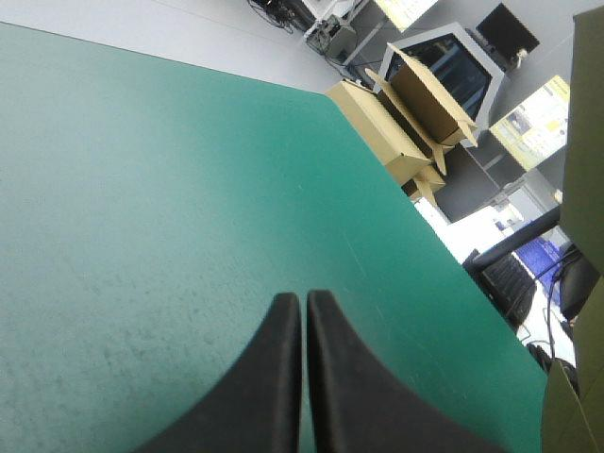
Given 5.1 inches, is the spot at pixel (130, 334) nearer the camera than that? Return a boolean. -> false
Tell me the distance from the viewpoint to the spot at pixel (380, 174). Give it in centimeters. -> About 87.5 centimeters.
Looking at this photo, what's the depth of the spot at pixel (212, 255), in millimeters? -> It's 410 millimeters away.
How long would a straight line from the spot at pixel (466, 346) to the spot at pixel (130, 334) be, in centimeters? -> Straight line: 49.7 centimeters.
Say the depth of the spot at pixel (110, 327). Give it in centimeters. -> The depth is 30.2 centimeters.
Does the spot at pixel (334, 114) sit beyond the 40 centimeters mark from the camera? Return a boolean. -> true
